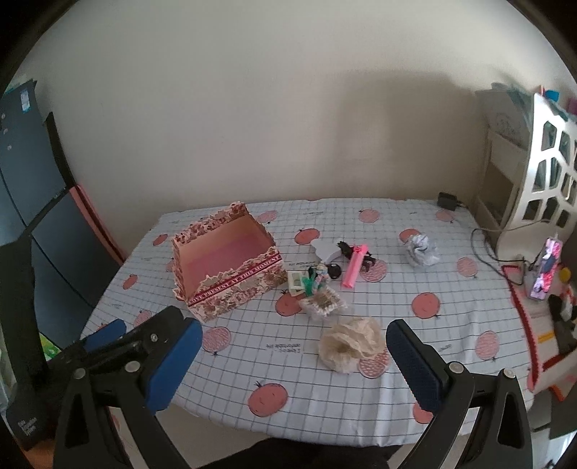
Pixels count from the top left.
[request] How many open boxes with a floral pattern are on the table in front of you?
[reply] There is one open floral box on the table.
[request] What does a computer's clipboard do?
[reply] It temporarily holds data you copy or cut so that you can paste it elsewhere.
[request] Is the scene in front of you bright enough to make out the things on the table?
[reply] Yes, the scene is lit well enough to see the things on the table clearly.
[request] Which lies at the greater depth: the beige scrunchie at pixel (x=348, y=342) or the black charger at pixel (x=447, y=200)?
[reply] The farther one is the black charger.
[request] Work out how far the crumpled grey-white wad at pixel (x=420, y=249) is from the camera's viewpoint. I need it in millimetres.
[reply] Roughly 453 mm.
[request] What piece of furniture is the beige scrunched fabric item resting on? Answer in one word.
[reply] Table
